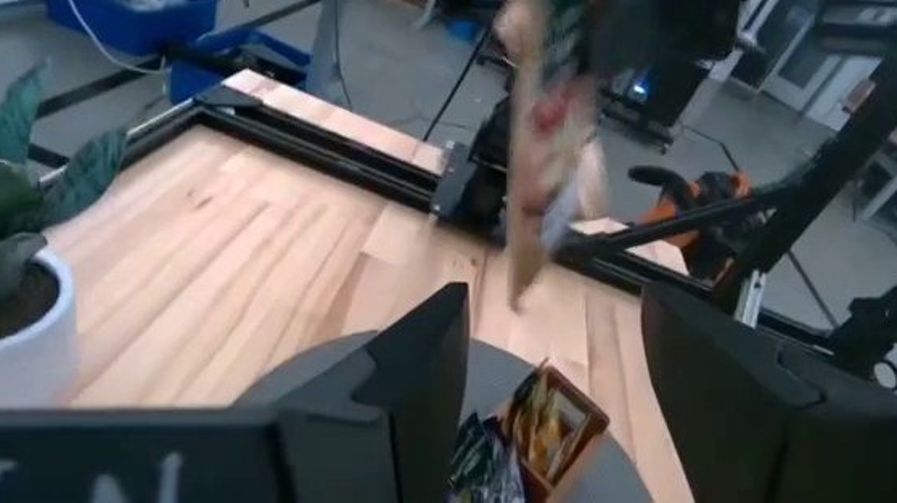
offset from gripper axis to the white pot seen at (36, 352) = left by 29.4 cm, down by 12.5 cm
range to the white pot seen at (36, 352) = 30.7 cm
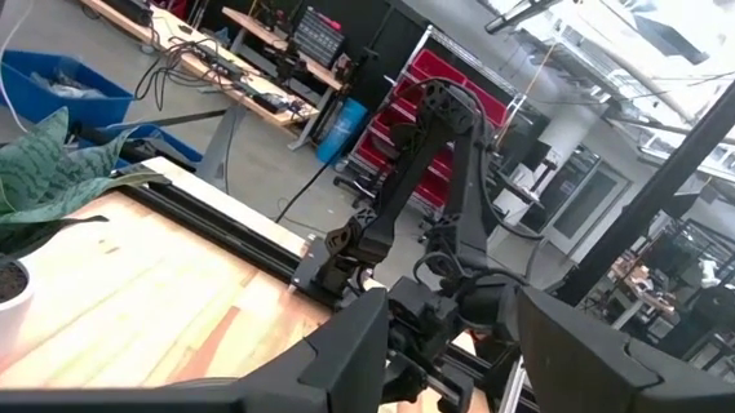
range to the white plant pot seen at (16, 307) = 33.6 cm
